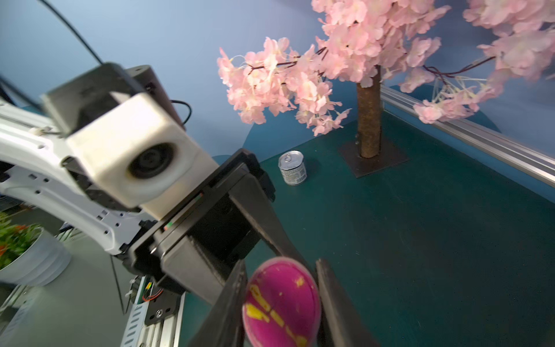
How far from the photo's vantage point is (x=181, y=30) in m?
0.499

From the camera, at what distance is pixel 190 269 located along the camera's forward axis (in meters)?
0.111

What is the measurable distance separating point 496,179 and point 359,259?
0.336m

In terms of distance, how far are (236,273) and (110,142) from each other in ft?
0.204

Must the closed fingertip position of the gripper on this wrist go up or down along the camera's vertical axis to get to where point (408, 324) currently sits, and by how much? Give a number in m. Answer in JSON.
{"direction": "down", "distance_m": 0.177}

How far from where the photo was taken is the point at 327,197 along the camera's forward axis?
1.658ft

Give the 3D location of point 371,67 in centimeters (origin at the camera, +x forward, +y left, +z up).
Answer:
(34.4, -16.4, 15.5)

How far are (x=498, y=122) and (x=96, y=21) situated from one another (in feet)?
3.054

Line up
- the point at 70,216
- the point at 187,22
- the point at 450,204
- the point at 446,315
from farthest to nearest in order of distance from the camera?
the point at 187,22, the point at 450,204, the point at 70,216, the point at 446,315

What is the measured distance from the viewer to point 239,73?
13.76 inches

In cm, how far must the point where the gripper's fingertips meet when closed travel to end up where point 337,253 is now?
34.7

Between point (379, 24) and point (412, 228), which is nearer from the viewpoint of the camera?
point (379, 24)

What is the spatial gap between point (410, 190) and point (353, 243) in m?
0.183

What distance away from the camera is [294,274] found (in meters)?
0.075

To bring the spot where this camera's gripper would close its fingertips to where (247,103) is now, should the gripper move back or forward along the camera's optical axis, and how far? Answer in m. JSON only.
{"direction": "forward", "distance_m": 0.251}

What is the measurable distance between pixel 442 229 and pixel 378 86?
299 millimetres

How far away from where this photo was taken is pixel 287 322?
0.063m

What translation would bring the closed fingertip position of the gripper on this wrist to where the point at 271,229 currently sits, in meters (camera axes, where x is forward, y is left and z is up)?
(0.025, 0.005, 0.012)

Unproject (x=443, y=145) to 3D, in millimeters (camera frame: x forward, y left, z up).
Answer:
(514, -437, 40)

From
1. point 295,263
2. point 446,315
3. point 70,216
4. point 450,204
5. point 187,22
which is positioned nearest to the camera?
point 295,263

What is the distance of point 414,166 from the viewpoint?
0.494 metres

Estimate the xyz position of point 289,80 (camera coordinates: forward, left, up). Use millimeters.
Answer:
(320, -19, 125)

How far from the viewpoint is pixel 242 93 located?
0.349m

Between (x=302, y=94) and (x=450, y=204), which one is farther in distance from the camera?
(x=450, y=204)

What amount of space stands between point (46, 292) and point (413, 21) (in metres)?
1.048

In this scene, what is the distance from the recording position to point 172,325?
39.5 centimetres

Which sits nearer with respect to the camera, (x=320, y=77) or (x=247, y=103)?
(x=320, y=77)
